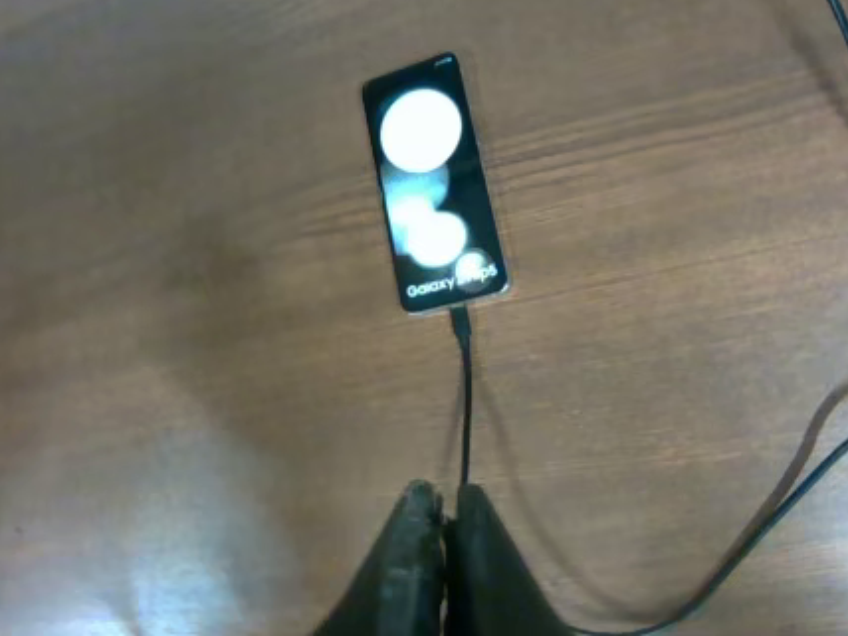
Tell me how long the phone is, end to end. Report lengths in metres. Roughly is fine. Tell me briefly.
Maybe 0.17 meters.
Give your best guess for how wide the phone is. Report lengths in metres. Roughly is fine. Tell me briefly.
Just about 0.07 meters.
How far does the camera sit from the phone in metres? Roughly is fine. Answer in a sentence.
I'd estimate 0.42 meters.
